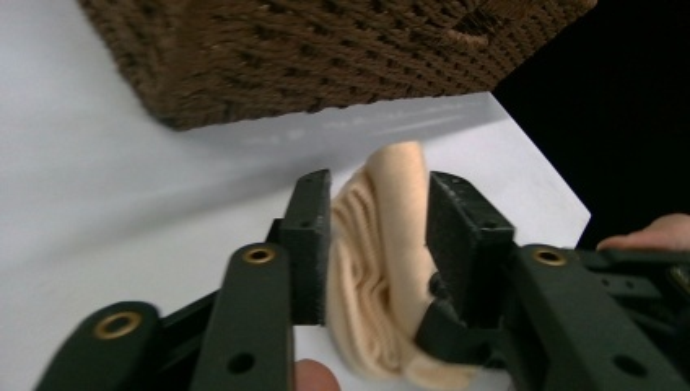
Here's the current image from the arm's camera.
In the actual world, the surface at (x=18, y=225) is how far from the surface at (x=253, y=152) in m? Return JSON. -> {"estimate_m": 0.085}
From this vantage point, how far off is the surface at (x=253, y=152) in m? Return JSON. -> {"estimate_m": 0.161}
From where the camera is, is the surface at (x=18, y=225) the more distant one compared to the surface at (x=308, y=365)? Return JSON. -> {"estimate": false}
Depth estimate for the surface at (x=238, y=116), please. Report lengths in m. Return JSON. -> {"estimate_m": 0.161}
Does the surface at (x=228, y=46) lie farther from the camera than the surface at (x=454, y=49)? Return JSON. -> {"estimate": false}
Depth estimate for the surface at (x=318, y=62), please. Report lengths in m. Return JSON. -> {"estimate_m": 0.165}
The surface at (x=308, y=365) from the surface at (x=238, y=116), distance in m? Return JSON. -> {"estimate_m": 0.109}
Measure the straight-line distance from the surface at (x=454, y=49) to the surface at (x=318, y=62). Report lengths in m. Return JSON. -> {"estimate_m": 0.132}
